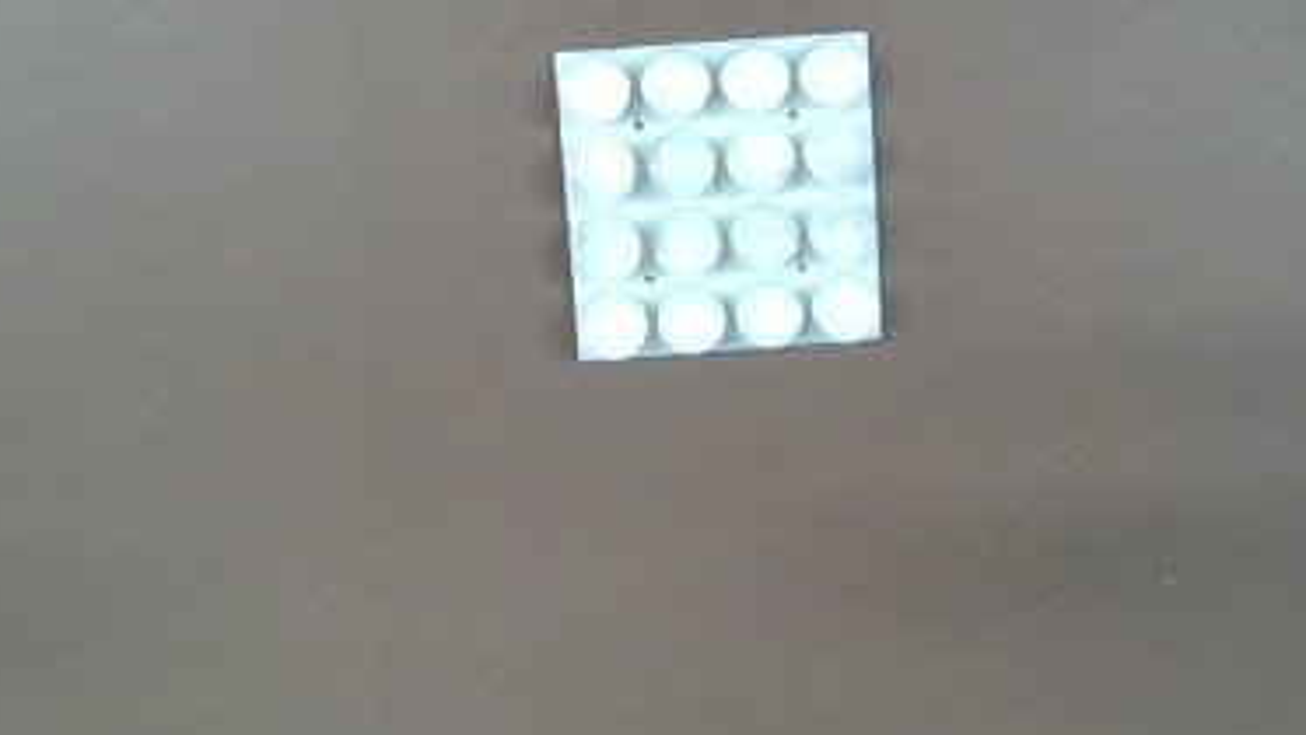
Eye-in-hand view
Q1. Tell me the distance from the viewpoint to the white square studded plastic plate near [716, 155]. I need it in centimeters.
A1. The camera is 55.4 cm from the white square studded plastic plate near [716, 155].

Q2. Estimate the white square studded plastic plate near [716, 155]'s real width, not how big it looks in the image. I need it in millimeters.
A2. Somewhere near 126 mm.

